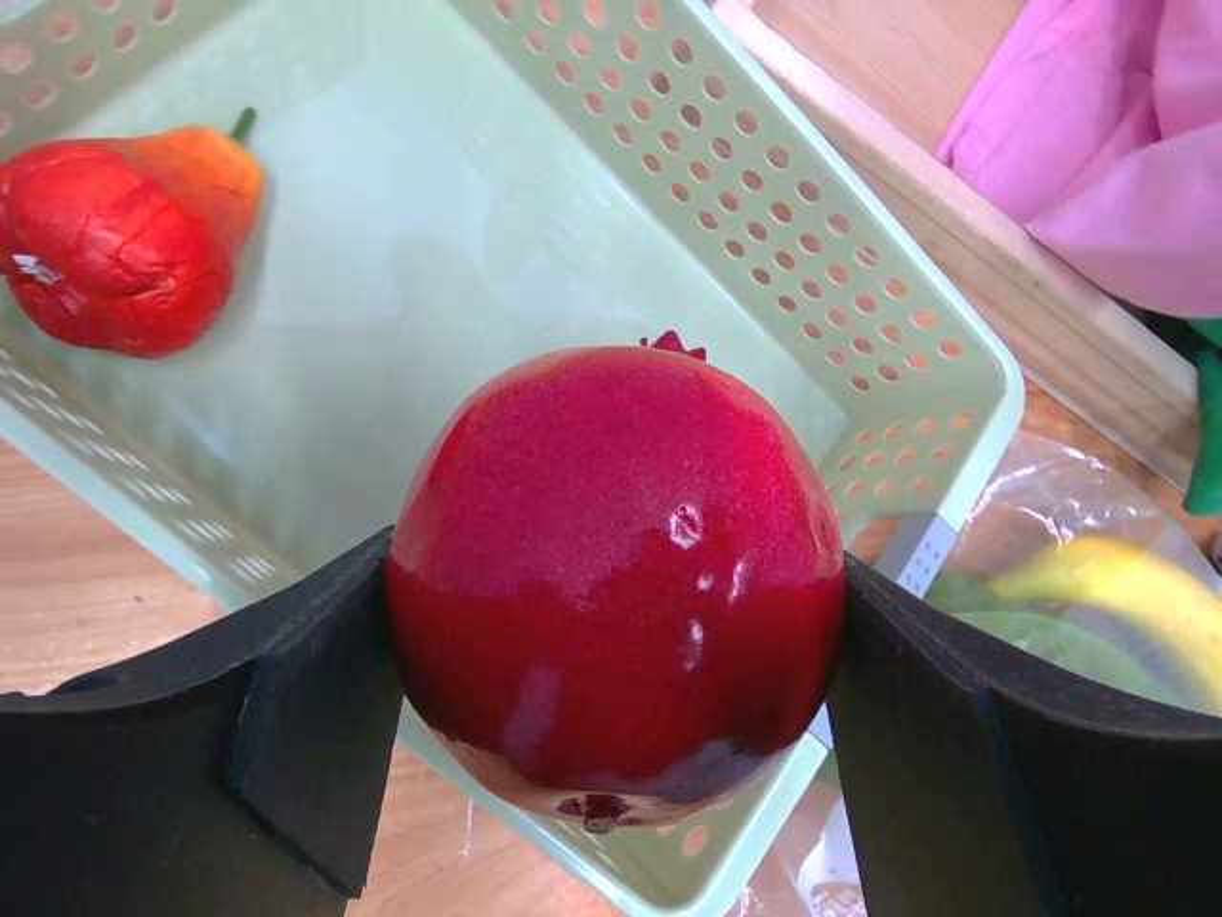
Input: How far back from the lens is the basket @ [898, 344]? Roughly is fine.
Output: About 27 centimetres.
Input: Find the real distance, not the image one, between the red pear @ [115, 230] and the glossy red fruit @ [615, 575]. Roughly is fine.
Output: Estimated: 17 centimetres.
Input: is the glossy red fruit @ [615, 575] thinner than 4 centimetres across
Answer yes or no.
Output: No.
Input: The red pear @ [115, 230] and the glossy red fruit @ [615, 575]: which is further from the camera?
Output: The red pear, by depth.
